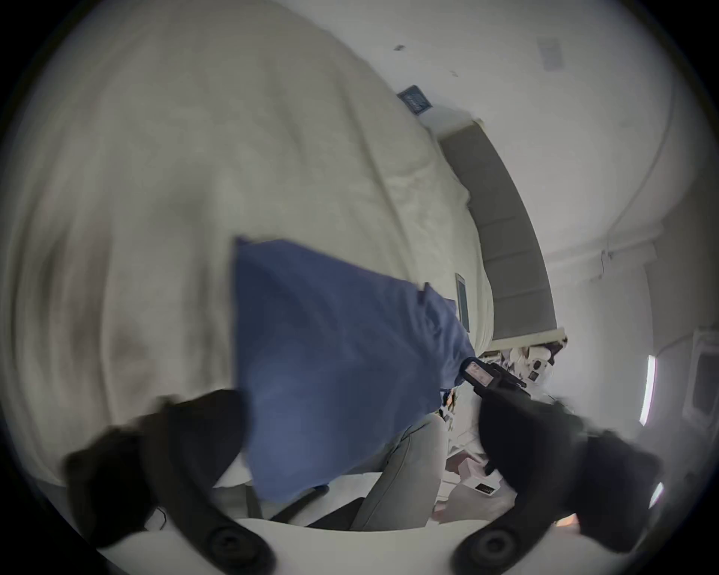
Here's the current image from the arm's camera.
(1) Could you work out the distance between the spot at (352, 285) and the spot at (318, 200)? Measure in centimeters. Reply in plain English.
Solution: Around 9.5 cm.
(2) Which is closest to the camera between the spot at (386, 259) and the spot at (459, 158)? Reply in plain English.
Solution: Should be the spot at (386, 259).
(3) Now determine: the spot at (482, 310) or the spot at (352, 285), which is farther from the camera? Reply in plain English.
Solution: Looks like the spot at (482, 310).
(4) From the camera's point of view, is the spot at (318, 200) or the spot at (511, 324) farther away? Reply in plain English.
Solution: The spot at (511, 324) is the farther one.
(5) please estimate depth for the spot at (427, 200)
Measure in centimeters. Reply in plain English.
Solution: About 47.1 cm.
